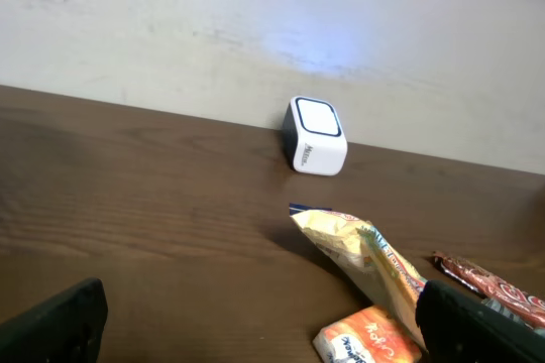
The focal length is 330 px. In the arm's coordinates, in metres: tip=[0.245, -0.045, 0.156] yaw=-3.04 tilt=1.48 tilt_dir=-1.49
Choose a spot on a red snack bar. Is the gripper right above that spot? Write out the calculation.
Red snack bar: at (543, 316)
Going straight down, the gripper lands: below the image
Error right in the image ≈ 0.366 m
Error up in the image ≈ 0.167 m
Image right, in the arm's axes = (cos(yaw), sin(yaw)) = (cos(-3.04), sin(-3.04)) = (-0.995, -0.101)
Image up, in the arm's axes = (-sin(yaw), cos(yaw)) = (0.101, -0.995)
Move = error right × image right + error up × image up = 0.366 × (-0.995, -0.101) + 0.167 × (0.101, -0.995) = (-0.347, -0.203) m
New position = tip + move = (0.245, -0.045) + (-0.347, -0.203) = (-0.102, -0.248) m
Distance to move = √((-0.347)² + (-0.203)²) = 0.402 m
Lined up (within 0.02 m)? 0.402 ≥ 0.02, so no
